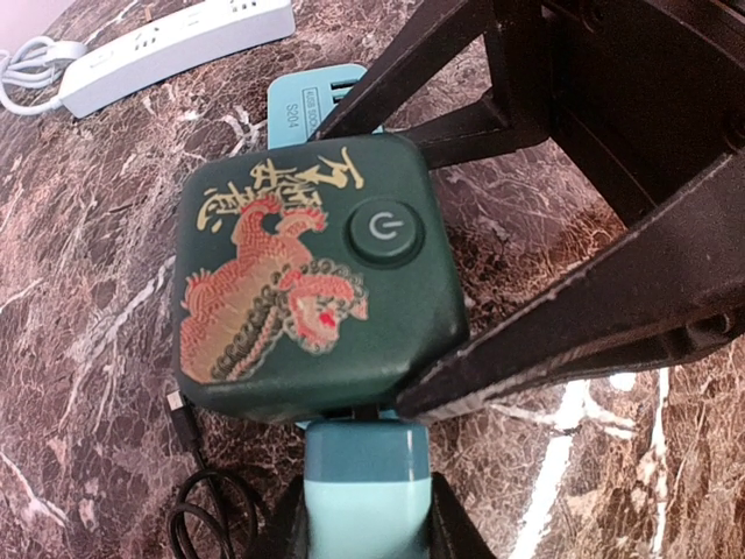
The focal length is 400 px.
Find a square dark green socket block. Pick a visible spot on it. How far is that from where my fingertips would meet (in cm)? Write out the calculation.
Where the fingertips would meet: at (372, 492), depth ≈ 9.2 cm
Square dark green socket block: at (314, 303), depth ≈ 6.8 cm
Ahead = object depth - fingertip depth = 6.8 - 9.2 = -2.4 cm
Right of the fingertips ≈ -1.1 cm
Down from the fingertips ≈ -5.0 cm
Total distance = √(ahead² + right² + down²) = √((-2.4)² + (-1.1)² + (-5.0)²) = 5.7 cm
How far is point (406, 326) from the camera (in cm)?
6.7
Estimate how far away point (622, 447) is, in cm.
13.5
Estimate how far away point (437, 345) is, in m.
0.066
